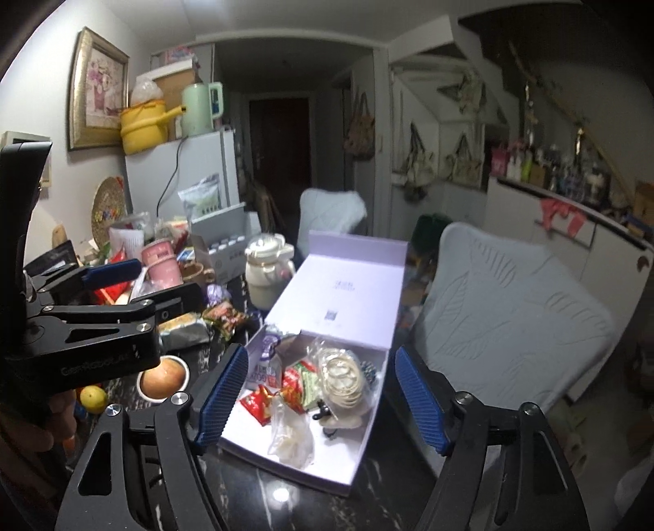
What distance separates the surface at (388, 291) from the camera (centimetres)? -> Approx. 47.7 centimetres.
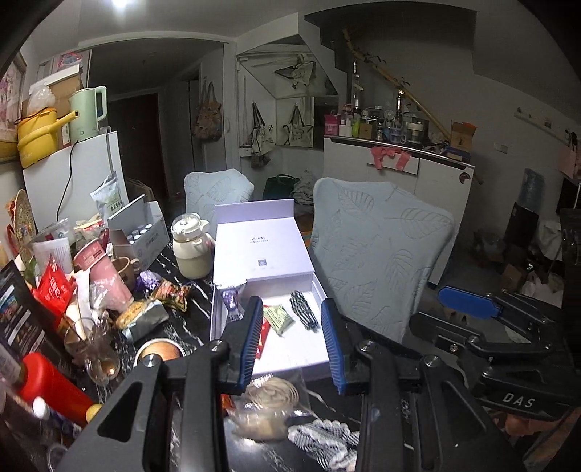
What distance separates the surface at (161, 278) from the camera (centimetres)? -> Approx. 52.7 centimetres.
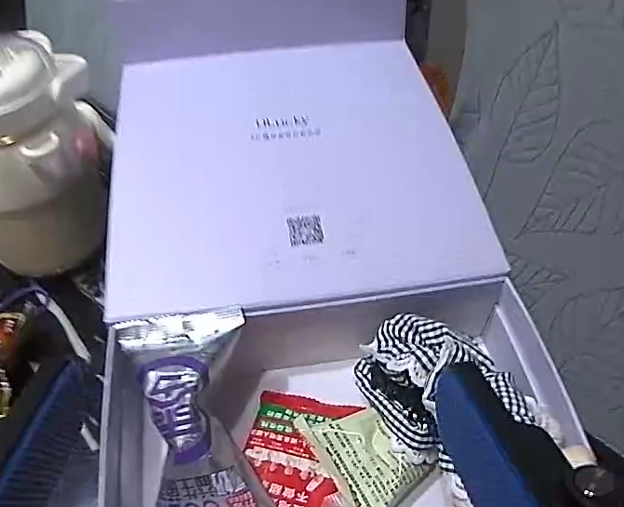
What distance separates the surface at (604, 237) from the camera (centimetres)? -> Approx. 46.8 centimetres.
